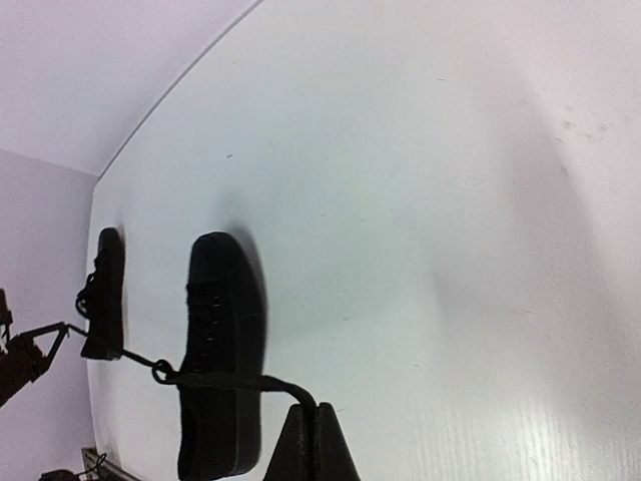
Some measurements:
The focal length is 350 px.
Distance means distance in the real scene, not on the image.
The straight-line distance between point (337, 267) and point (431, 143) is 12.3 cm.
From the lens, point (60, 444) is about 56.4 cm away.
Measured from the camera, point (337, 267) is 27.9 cm away.
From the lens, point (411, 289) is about 23.6 cm away.
